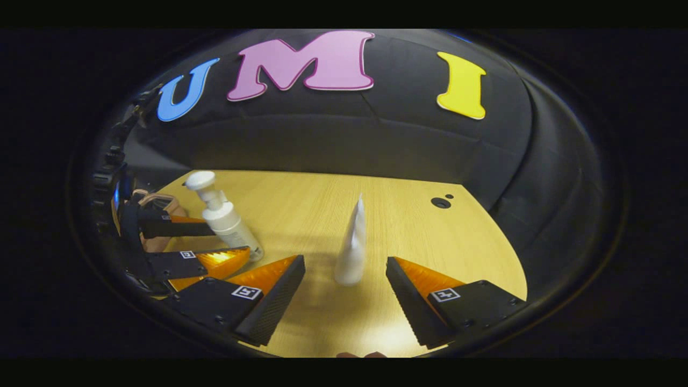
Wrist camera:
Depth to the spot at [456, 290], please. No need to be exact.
7 centimetres.

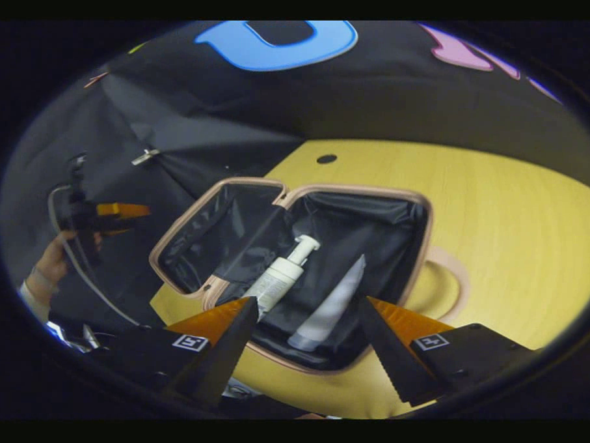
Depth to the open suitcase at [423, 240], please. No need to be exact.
20 centimetres.

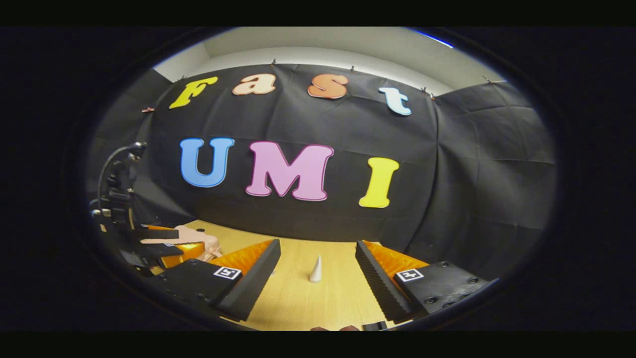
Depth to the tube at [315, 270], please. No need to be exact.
42 centimetres.

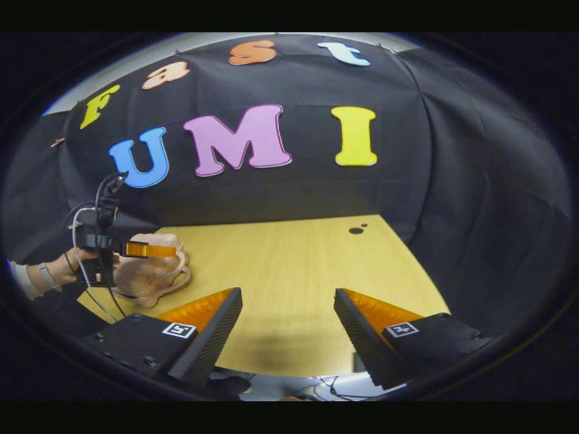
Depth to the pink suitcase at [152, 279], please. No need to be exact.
36 centimetres.

